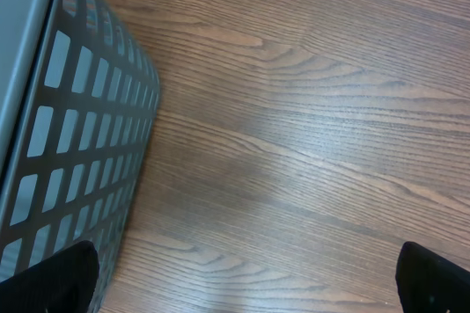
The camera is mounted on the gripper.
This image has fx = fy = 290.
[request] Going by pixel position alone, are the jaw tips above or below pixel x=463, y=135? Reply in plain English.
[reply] The jaw tips appear below pixel x=463, y=135 in the photo.
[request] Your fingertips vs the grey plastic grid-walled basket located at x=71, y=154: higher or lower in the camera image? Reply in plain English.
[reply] The fingertips are lower in the camera image.
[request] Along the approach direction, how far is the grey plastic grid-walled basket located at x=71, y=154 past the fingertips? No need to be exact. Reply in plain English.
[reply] Projected onto the approach axis, the distance from the fingertips to the grey plastic grid-walled basket comes to 0.09 m.
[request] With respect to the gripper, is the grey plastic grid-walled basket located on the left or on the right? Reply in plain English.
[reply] In the photo, the grey plastic grid-walled basket is found to the left of the gripper.
